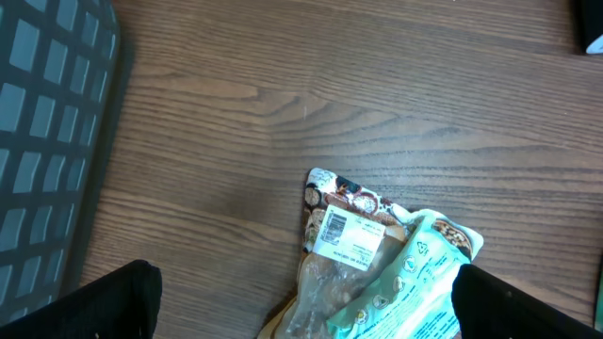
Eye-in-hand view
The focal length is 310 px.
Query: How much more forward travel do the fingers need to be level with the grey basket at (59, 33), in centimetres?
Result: 14 centimetres from the fingertips.
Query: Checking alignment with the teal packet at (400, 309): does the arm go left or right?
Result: right
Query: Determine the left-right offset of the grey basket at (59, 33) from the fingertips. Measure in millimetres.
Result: Estimate: 152 millimetres to the left.
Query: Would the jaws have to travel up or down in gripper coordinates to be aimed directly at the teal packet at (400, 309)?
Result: Move the gripper down.
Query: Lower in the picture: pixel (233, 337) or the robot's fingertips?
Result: Pixel (233, 337) is lower in the picture.
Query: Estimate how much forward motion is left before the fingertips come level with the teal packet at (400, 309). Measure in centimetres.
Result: About 8 centimetres, forward only.
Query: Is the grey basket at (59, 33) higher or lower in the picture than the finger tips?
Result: In the picture, the grey basket at (59, 33) appears higher than the finger tips.
